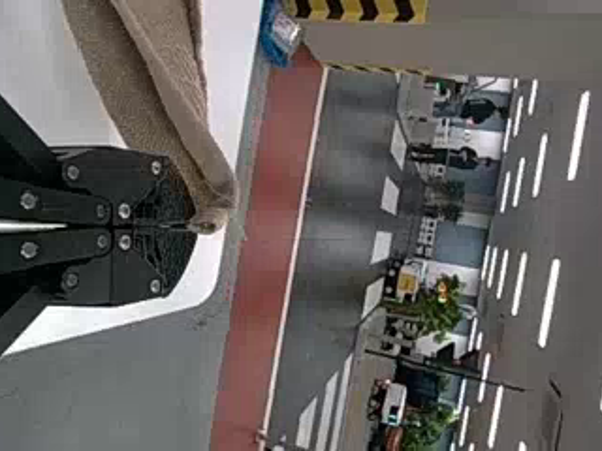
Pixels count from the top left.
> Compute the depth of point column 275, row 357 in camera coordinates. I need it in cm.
320
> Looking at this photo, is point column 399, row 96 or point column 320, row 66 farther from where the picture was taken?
point column 399, row 96
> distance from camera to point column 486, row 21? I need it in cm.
199
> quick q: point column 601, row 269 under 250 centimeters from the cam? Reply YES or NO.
NO
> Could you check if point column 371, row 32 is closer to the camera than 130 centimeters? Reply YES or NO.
NO
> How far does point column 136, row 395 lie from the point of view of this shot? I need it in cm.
171
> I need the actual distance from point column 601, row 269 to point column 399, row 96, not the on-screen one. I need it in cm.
392
